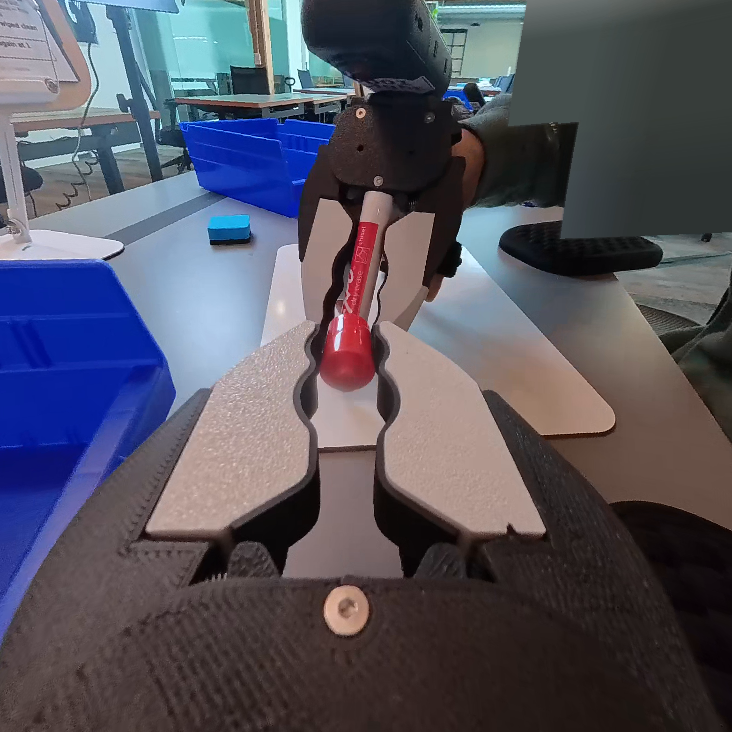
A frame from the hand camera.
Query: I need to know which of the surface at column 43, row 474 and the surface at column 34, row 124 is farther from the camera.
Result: The surface at column 34, row 124.
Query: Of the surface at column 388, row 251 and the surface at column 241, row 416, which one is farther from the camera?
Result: The surface at column 388, row 251.
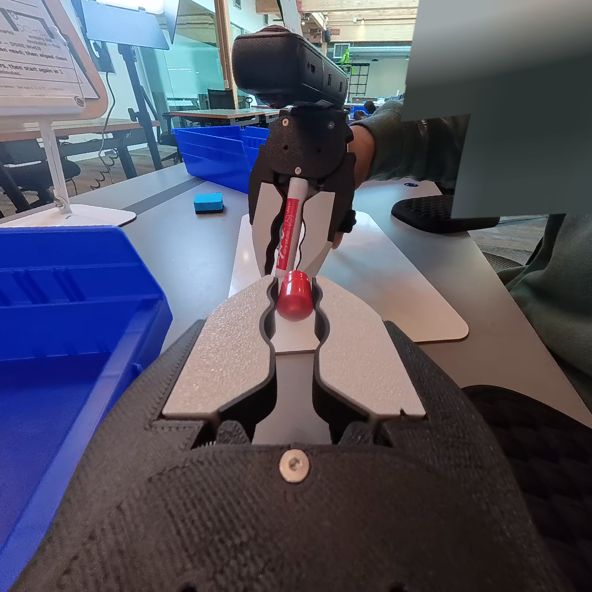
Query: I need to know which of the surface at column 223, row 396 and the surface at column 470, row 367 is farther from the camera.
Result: The surface at column 470, row 367.
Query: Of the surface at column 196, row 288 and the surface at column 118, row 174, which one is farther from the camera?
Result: The surface at column 118, row 174.
